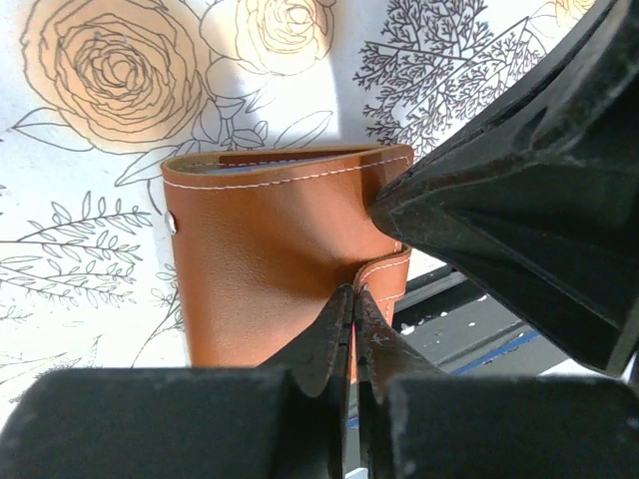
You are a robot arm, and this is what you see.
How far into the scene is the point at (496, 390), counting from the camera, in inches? 1.2
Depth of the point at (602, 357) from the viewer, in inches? 3.6
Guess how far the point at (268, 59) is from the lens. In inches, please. 4.6
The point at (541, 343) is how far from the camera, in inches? 10.6
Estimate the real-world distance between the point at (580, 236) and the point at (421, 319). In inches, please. 5.3
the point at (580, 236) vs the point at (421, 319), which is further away point at (421, 319)
